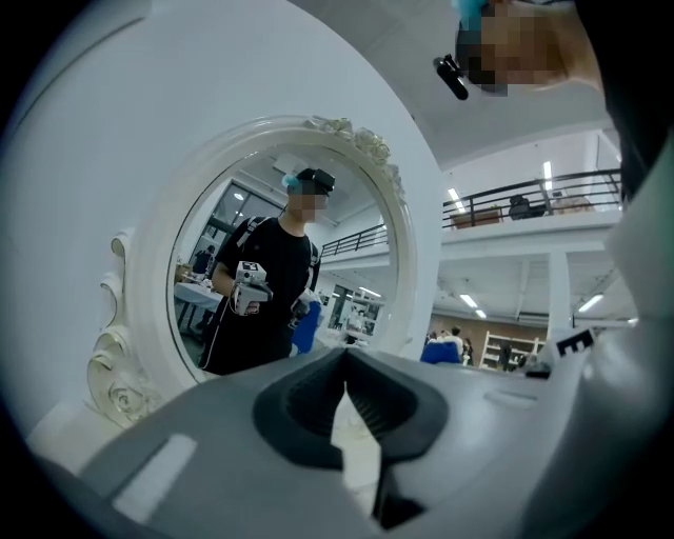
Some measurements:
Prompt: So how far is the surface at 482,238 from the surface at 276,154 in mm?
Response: 2758 mm

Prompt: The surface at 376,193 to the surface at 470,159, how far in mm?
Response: 4043 mm

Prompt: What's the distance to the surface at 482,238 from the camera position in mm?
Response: 1871 mm

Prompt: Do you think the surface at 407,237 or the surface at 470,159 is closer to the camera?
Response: the surface at 407,237

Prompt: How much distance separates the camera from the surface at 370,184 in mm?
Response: 383 mm

